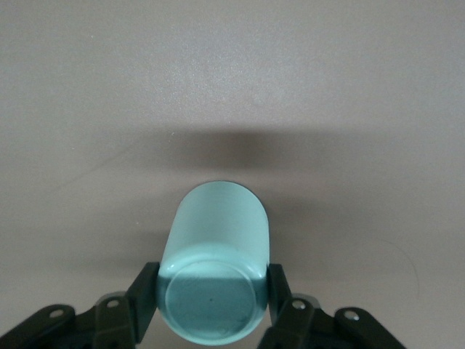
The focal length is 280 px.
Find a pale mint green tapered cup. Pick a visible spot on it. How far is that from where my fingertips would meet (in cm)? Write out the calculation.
Where the fingertips would meet: at (215, 278), depth ≈ 16.4 cm
Pale mint green tapered cup: at (212, 294), depth ≈ 13.5 cm
Forward = object depth − fingertip depth = 13.5 − 16.4 = -2.9 cm
Right of the fingertips ≈ 0.0 cm
Down from the fingertips ≈ -0.3 cm
Straight-line distance = √(forward² + right² + down²) = √((-2.9)² + 0.0² + (-0.3)²) = 2.9 cm
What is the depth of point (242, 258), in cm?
13.4
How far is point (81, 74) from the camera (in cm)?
18.9
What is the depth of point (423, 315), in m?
0.225
